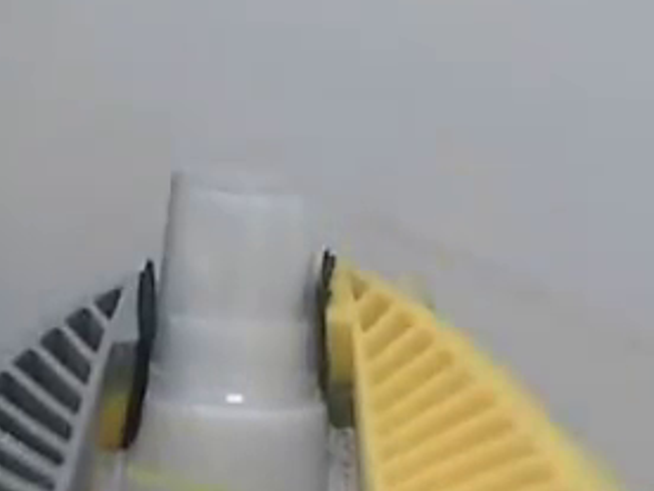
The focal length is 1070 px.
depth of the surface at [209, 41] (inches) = 19.3
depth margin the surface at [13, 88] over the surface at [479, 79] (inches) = 7.5
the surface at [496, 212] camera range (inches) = 15.4
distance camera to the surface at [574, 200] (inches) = 14.6
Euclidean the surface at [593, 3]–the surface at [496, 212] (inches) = 3.2
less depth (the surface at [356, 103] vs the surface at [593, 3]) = surface at [593, 3]
